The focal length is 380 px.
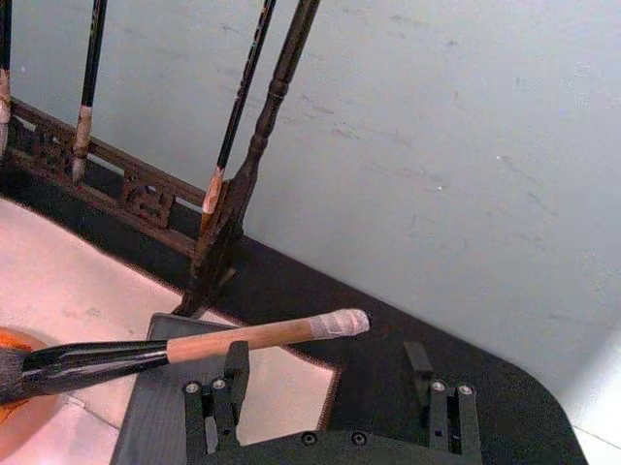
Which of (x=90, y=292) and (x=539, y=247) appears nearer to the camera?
(x=90, y=292)

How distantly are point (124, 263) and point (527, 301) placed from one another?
0.426 metres

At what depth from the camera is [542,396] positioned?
400 millimetres

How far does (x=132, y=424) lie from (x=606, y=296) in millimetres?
459

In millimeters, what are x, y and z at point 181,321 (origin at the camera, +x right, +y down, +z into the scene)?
(-84, 59, 253)

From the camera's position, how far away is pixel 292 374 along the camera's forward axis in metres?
0.312

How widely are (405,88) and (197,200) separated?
0.777 feet

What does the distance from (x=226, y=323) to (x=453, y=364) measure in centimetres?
24.1

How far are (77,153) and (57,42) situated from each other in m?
0.273

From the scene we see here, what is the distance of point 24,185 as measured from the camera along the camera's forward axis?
39.0cm

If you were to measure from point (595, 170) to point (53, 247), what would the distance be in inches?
20.05

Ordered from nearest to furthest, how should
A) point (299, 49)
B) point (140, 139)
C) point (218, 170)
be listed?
point (299, 49) < point (218, 170) < point (140, 139)

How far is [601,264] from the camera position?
1.289 ft

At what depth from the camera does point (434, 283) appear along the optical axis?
0.449 meters

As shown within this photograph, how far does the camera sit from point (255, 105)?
0.431m

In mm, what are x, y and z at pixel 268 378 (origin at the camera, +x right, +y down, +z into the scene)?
(-32, 115, 301)

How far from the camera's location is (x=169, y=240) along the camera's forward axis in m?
0.318

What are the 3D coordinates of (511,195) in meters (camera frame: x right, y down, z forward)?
(0.210, -0.039, 0.393)

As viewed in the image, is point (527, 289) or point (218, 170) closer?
point (218, 170)

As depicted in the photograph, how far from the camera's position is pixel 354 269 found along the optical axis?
47.0 cm

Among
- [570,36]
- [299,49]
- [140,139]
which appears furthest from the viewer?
[140,139]

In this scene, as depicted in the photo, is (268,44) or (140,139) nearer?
(268,44)

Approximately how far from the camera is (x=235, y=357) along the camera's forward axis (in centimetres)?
15.1
